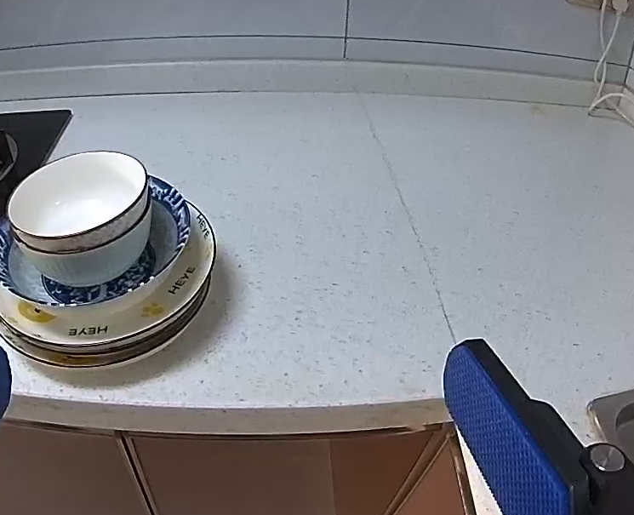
**Does the gap between the lens and the point at <574, 249> exceed 40 centimeters?
Options: Yes | No**
Yes

**Which of these two is further from the camera: the point at <537, 81>, the point at <543, 345>?
Options: the point at <537, 81> | the point at <543, 345>**
the point at <537, 81>

**What distance separates the point at <123, 120> from the point at <311, 26>?
Options: 33 centimeters | 95 centimeters | 56 centimeters**
33 centimeters

